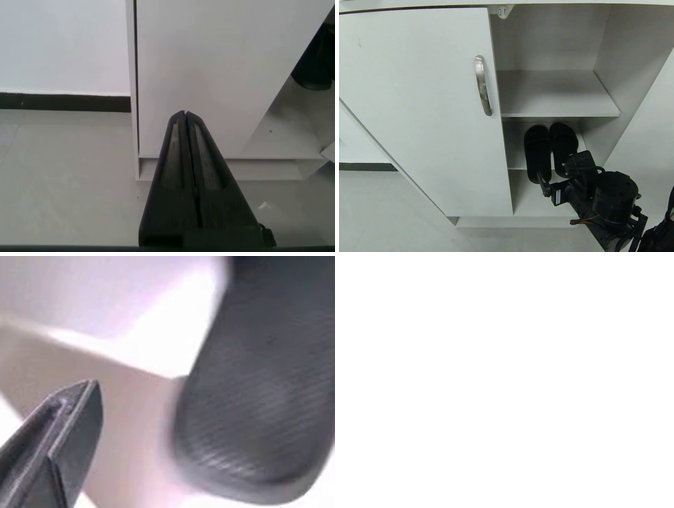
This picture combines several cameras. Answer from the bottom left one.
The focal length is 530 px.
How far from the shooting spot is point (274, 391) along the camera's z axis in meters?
0.24

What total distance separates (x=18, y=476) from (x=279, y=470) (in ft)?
0.47

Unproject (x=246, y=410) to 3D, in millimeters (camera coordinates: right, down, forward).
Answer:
(37, 13, 240)

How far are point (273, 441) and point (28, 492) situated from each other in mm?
150

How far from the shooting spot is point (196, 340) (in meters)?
0.27

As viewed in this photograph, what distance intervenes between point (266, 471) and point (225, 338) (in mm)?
74

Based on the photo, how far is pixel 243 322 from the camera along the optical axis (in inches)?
10.42

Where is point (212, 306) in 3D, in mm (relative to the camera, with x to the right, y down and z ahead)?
(25, -40, 280)

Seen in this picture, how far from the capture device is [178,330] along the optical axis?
0.28 metres

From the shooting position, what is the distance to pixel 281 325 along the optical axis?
0.26 m

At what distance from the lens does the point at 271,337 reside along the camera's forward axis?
0.26m

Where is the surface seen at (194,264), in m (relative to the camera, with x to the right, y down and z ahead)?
(0.017, -0.066, 0.303)

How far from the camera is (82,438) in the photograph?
0.393ft

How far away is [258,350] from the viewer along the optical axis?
0.839ft

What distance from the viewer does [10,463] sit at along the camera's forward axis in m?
0.10
